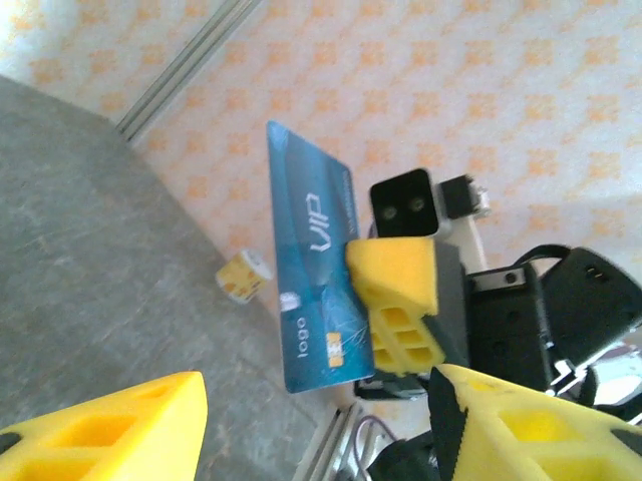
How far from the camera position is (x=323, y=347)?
0.126 m

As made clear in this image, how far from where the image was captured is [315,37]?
762mm

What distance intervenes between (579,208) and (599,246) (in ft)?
0.223

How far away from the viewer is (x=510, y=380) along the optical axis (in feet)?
0.545

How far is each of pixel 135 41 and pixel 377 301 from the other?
0.769 meters

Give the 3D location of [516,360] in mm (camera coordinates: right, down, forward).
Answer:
(87, 51, 170)

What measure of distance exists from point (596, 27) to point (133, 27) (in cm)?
78.3

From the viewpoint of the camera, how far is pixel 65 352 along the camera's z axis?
330mm

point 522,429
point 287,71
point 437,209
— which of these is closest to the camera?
point 522,429

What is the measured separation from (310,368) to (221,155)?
0.746 meters

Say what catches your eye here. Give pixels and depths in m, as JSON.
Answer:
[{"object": "card", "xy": [313, 301], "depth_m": 0.129}]

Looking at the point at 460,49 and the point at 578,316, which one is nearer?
the point at 578,316

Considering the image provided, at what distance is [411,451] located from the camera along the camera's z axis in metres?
0.381

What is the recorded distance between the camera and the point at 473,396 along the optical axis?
0.074 m

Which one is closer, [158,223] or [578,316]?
[578,316]

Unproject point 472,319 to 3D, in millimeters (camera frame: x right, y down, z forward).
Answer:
(76, 38, 191)

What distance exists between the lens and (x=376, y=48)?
2.405 ft

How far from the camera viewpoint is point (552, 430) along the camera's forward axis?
6.8 centimetres
